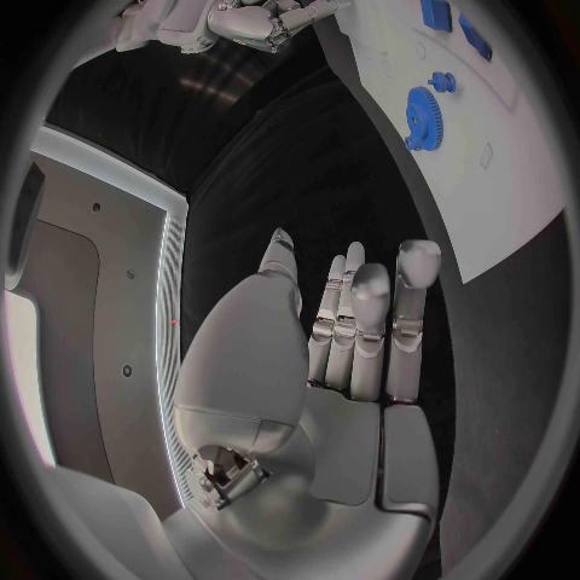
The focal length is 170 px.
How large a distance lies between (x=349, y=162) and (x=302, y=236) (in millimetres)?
267

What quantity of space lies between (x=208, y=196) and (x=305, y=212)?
3.184 feet

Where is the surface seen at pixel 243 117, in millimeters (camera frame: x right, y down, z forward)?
(-377, -1076, 958)

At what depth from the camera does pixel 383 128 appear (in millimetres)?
261

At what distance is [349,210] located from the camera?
44.6 centimetres

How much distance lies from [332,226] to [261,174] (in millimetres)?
496

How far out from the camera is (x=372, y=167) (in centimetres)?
43.9

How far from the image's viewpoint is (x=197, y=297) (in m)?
0.977

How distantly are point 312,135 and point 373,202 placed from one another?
39.2 centimetres

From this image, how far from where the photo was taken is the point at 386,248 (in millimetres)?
411

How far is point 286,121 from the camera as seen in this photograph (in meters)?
0.705

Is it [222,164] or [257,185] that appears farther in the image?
[222,164]

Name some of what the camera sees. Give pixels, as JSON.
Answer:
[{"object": "gear", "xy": [421, 115]}]

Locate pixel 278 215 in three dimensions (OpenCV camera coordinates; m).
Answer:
(-0.054, -0.242, 0.629)

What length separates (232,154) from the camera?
3.259 feet

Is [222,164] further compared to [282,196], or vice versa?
[222,164]

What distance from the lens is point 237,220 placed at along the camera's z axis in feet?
2.619

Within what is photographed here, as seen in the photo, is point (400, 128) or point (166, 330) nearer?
point (400, 128)
